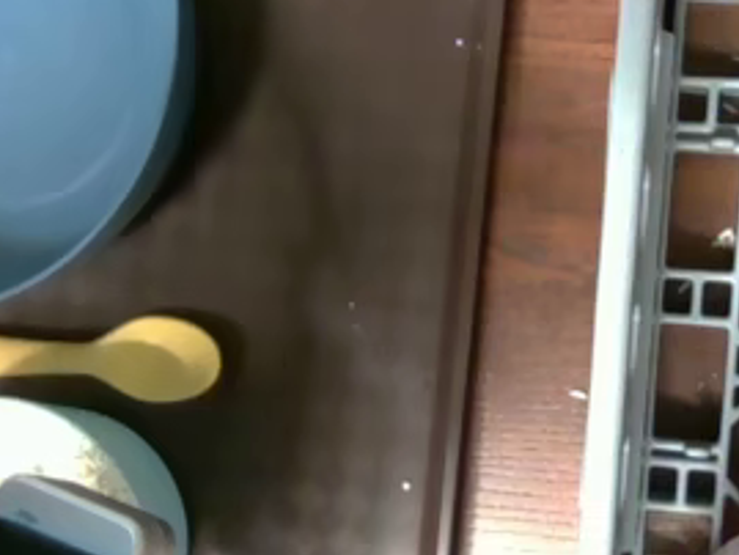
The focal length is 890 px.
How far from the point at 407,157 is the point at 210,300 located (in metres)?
0.098

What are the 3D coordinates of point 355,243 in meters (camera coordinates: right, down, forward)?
(-0.004, -0.013, 0.352)

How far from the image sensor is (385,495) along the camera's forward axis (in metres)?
0.347

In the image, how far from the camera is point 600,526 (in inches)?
8.89

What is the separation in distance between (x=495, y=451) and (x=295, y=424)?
0.080 metres

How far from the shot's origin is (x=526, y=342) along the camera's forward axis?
332 millimetres

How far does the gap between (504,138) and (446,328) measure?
75mm

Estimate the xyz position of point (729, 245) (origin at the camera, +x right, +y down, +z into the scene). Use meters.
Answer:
(0.128, -0.012, 0.301)

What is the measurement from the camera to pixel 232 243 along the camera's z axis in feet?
1.212

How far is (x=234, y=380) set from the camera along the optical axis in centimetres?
36.8

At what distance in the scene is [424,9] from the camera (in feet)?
1.130

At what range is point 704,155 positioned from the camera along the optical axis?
12.02 inches

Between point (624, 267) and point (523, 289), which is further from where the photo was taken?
point (523, 289)

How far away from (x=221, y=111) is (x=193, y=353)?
95 mm

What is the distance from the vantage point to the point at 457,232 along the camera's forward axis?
33.8 cm

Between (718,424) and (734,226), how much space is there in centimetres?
7.1

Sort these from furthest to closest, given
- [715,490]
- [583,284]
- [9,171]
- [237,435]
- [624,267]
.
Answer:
[9,171]
[237,435]
[583,284]
[715,490]
[624,267]

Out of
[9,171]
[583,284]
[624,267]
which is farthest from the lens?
[9,171]

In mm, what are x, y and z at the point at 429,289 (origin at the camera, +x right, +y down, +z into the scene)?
(24, 5, 342)

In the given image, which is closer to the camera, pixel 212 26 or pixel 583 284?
pixel 583 284

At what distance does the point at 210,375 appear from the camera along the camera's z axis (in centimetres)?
36.1

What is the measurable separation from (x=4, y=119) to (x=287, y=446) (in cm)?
17.8

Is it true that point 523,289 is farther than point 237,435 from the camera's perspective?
No
